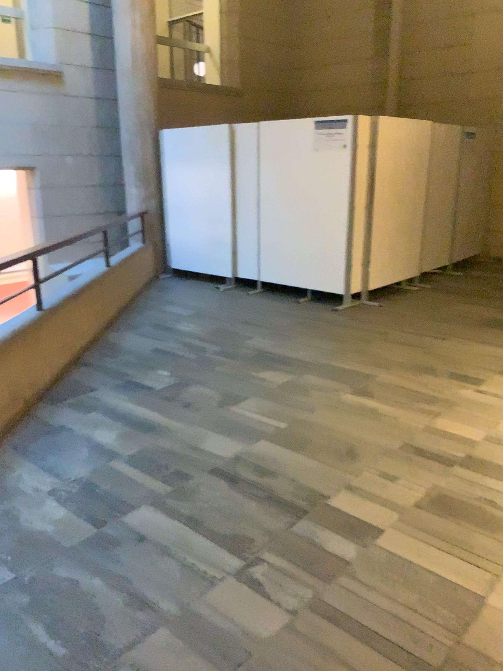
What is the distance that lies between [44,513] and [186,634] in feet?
3.17

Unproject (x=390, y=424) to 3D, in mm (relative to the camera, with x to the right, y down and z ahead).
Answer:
(813, 560, 3258)

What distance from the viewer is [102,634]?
1807mm

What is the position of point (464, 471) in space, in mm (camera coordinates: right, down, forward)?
(1054, 709, 2770)

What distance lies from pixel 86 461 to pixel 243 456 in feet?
2.66

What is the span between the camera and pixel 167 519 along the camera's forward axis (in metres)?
2.40

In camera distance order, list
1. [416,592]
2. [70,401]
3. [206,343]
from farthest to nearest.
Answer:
[206,343], [70,401], [416,592]

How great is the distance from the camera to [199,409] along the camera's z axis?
350cm

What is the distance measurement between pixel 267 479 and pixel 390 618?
0.94m

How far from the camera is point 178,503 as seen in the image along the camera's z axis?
8.23 feet

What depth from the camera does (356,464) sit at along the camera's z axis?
2.83 metres

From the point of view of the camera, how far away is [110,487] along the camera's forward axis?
104 inches

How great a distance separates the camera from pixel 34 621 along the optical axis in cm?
186

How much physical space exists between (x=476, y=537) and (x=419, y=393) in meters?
1.48

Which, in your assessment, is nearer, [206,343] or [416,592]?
[416,592]

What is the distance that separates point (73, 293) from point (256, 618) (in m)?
3.26

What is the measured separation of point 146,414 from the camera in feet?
11.3

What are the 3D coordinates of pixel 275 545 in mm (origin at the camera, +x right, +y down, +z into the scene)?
(98, 863, 2229)

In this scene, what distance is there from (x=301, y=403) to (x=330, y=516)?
3.92 feet

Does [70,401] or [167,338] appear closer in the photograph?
[70,401]

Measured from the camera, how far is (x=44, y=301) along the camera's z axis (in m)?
3.99

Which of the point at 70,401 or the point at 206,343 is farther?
the point at 206,343

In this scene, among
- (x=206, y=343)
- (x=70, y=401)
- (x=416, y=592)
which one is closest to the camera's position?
(x=416, y=592)
